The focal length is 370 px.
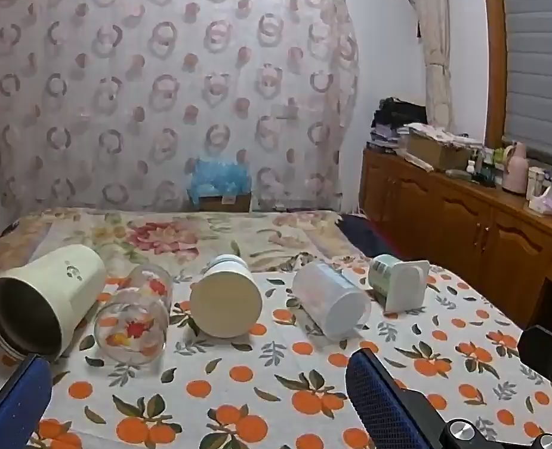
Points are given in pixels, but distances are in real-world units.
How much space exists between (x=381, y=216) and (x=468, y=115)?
877mm

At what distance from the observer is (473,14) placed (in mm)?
1739

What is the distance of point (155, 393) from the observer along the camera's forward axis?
266 mm

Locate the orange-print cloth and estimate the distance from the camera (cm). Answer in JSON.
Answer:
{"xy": [201, 443], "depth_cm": 22.7}

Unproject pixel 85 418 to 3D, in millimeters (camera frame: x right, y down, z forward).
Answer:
(-140, 149, 225)

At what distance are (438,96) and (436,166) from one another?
0.59 m

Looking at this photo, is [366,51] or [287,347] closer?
[287,347]

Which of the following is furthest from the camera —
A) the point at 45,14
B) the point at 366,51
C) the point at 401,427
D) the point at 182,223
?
the point at 366,51

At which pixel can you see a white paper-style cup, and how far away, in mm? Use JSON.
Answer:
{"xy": [226, 296], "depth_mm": 342}

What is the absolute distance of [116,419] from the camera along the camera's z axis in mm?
233

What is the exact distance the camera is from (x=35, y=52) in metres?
1.66

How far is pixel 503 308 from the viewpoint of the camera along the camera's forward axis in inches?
51.68

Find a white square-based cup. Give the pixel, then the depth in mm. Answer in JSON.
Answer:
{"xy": [401, 284], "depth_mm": 426}

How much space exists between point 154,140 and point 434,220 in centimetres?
163.3

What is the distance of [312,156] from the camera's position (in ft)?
7.67

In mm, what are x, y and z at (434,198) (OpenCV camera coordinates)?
(834, -145, 1798)

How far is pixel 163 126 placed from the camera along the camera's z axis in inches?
81.02

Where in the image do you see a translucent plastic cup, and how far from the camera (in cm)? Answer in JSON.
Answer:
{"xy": [332, 302], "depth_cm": 35.2}

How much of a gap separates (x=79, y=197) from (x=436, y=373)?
2194 millimetres

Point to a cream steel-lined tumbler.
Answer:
[43, 302]

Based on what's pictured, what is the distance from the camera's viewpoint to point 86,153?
76.78 inches

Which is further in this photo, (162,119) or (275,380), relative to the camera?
(162,119)
